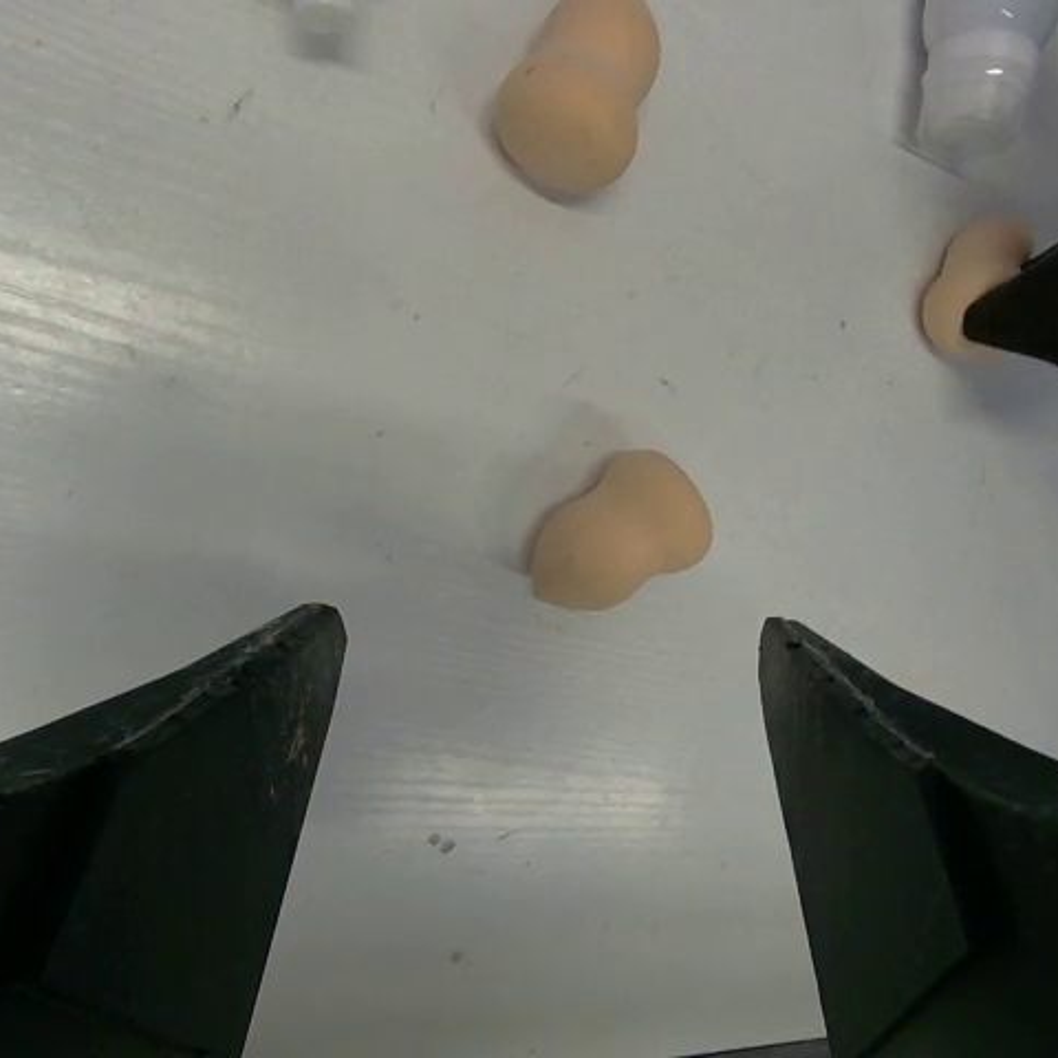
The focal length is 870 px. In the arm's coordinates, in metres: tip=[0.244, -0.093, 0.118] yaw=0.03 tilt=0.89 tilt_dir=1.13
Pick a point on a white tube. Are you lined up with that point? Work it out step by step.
White tube: at (984, 42)
Going straight down, the gripper lands at: (374, 556)
Error right in the picture ≈ 0.192 m
Error up in the picture ≈ 0.161 m
Picture right, in the arm's axes = (cos(yaw), sin(yaw)) = (cos(0.03), sin(0.03)) = (1.000, 0.030)
Picture up, in the arm's axes = (-sin(yaw), cos(yaw)) = (-0.030, 1.000)
Move = error right · picture right + error up · picture up = 0.192 · (1.000, 0.030) + 0.161 · (-0.030, 1.000) = (0.187, 0.167) m
Target = tip + move = (0.244, -0.093) + (0.187, 0.167) = (0.431, 0.074) m
Length of the move = √(0.187² + 0.167²) = 0.251 m
Lined up (within 0.02 m)? 0.251 ≥ 0.02, so no
